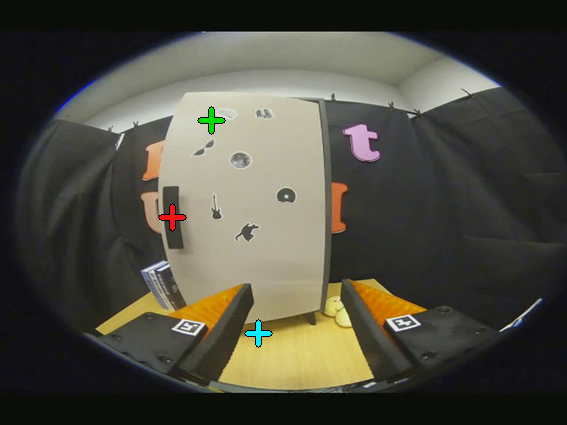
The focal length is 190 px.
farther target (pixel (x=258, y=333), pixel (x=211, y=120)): Pixel (x=258, y=333)
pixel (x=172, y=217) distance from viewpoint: 333 mm
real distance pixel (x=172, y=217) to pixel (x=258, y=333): 508 mm
